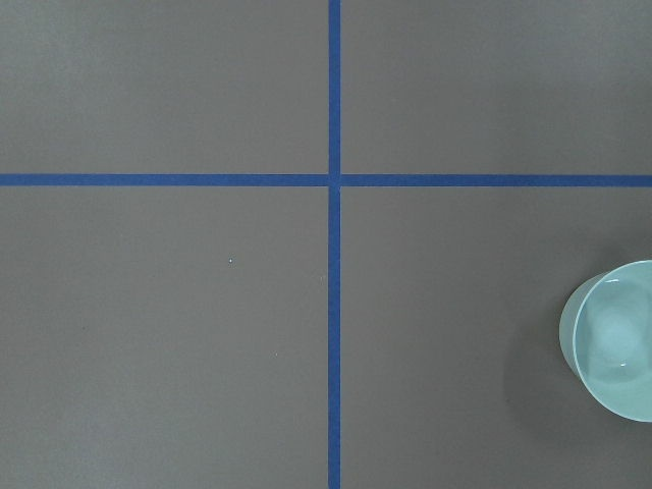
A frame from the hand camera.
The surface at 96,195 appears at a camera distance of 39 centimeters.
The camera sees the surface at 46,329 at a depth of 39 centimeters.
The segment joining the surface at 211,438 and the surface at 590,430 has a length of 32 centimeters.
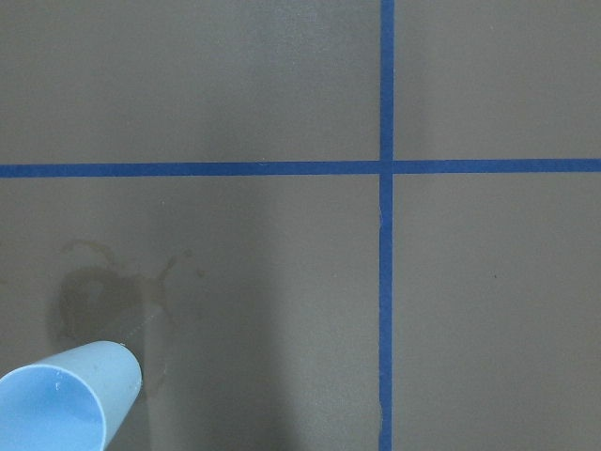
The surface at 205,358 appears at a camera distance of 34 centimeters.
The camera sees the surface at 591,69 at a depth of 32 centimeters.
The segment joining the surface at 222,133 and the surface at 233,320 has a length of 14 centimeters.
